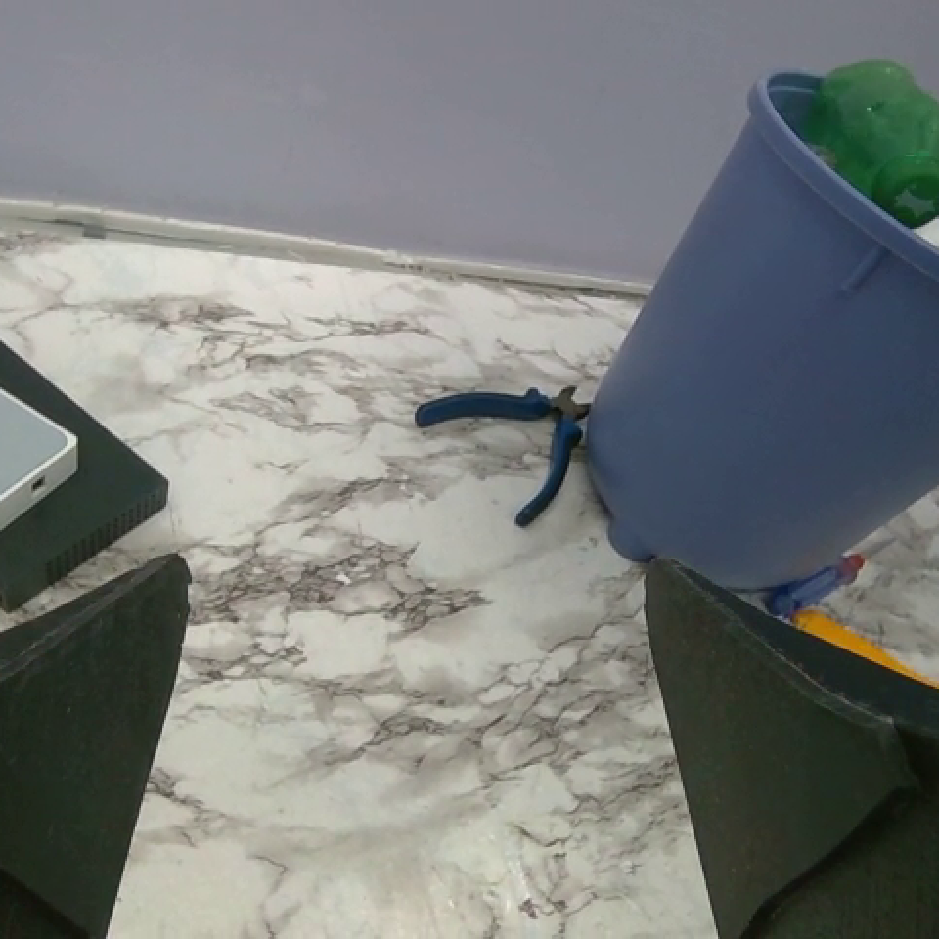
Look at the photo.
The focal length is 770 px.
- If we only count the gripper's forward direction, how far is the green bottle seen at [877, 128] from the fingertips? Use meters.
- Close to 0.305 m.
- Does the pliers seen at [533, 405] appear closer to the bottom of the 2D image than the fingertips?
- No.
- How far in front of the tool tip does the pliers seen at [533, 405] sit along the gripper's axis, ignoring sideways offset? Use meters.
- Close to 0.336 m.
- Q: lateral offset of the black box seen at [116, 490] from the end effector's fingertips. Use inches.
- Best guess: 6.7 in left.
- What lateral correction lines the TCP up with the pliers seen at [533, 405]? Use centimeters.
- 7.0 cm right, more or less.
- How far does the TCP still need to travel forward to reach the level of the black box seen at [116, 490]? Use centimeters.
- Approximately 17.4 cm.
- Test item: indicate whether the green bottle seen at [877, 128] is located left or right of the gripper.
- From what I can see, right.
